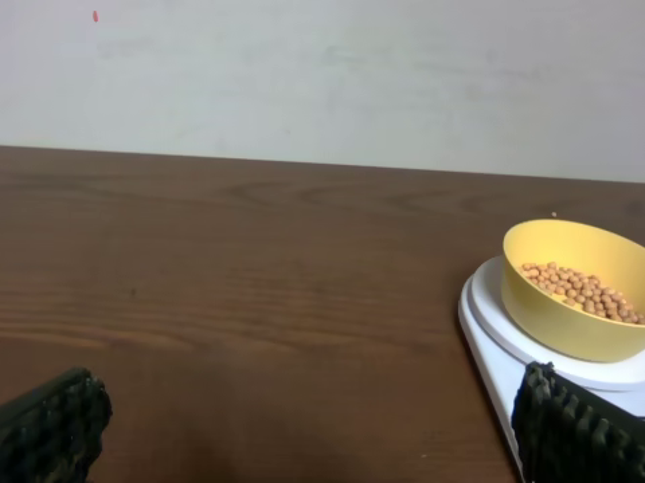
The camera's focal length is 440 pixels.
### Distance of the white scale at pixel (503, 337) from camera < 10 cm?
No

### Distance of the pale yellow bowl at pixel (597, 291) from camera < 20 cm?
No

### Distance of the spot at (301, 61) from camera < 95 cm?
Yes

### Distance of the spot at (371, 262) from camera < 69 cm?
Yes

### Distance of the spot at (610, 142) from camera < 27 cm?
No

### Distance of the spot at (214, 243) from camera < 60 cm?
Yes

